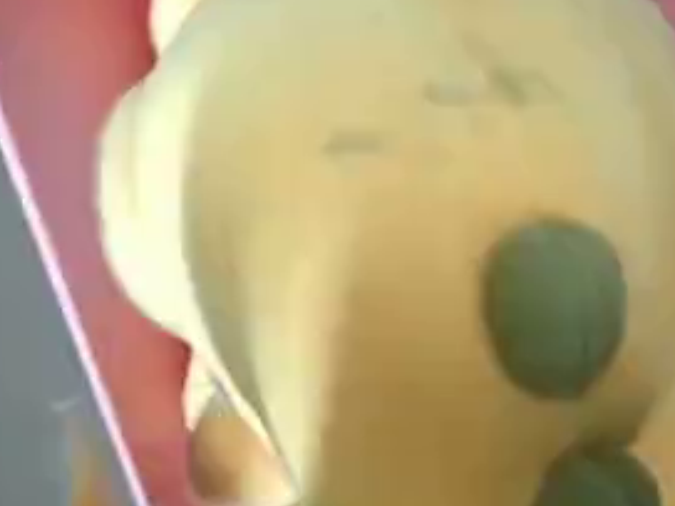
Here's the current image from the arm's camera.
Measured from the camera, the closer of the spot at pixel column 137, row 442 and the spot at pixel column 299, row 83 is the spot at pixel column 299, row 83.
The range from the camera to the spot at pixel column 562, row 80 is 12.8 cm.
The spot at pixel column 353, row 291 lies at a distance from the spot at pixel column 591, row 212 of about 3.2 cm.
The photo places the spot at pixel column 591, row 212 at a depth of 12.2 cm.
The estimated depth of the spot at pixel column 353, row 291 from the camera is 12.4 cm.
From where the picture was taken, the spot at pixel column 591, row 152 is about 12.4 cm away.
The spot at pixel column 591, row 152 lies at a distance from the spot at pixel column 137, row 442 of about 28.3 cm.
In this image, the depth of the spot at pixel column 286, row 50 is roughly 13.8 cm.
